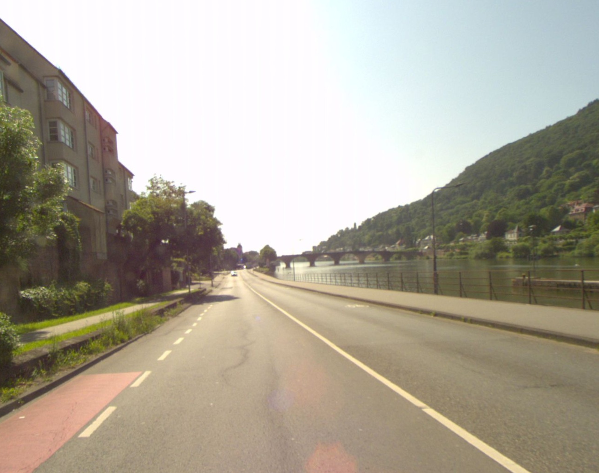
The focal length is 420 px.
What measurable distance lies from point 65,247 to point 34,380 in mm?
14434

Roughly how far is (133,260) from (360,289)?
17987mm

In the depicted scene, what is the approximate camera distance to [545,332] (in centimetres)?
1008

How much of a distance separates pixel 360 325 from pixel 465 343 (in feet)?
12.9

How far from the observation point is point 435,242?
21.7 metres

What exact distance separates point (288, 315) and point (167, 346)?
281 inches

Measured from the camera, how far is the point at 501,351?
8.93 meters

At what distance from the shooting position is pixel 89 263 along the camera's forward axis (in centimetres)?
2242

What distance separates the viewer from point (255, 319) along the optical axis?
52.5 feet

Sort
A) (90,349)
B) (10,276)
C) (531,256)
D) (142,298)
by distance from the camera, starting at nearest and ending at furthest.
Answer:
1. (90,349)
2. (10,276)
3. (142,298)
4. (531,256)

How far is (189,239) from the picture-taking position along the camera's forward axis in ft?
102

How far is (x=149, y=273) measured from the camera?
39568 mm

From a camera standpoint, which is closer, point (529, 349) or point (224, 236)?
point (529, 349)

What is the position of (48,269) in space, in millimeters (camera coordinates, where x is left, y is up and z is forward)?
(11067, -1418, 17235)

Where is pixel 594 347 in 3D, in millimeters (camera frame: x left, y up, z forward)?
(-5300, -2063, 8264)

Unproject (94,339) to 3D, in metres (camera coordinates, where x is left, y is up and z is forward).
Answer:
(4.79, -2.39, 9.11)

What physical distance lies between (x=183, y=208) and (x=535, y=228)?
60.9 m

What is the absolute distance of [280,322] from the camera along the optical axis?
1454 centimetres

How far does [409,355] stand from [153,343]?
261 inches

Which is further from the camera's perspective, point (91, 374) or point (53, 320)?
point (53, 320)

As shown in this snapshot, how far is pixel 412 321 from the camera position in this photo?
13.9m

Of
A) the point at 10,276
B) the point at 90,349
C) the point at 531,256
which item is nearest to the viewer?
the point at 90,349

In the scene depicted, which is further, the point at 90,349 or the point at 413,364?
the point at 90,349
